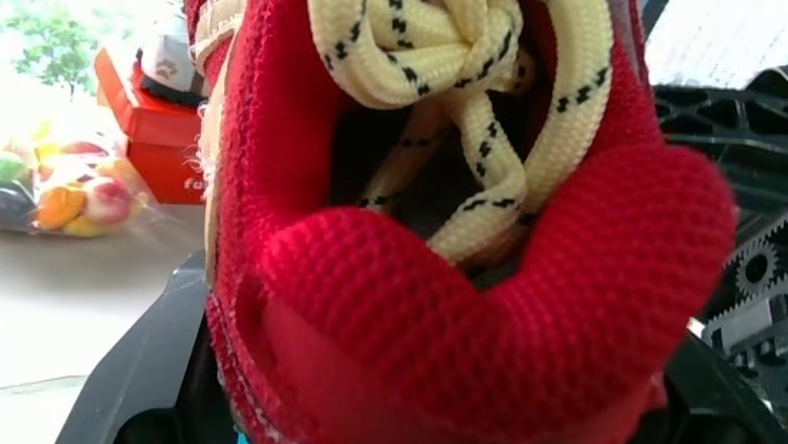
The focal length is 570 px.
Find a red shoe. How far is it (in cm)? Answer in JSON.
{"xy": [408, 383], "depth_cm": 5.3}
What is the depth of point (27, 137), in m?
0.33
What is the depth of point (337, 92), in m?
0.07
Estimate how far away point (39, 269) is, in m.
0.32
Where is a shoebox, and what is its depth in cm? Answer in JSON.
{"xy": [162, 129], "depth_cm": 36.1}
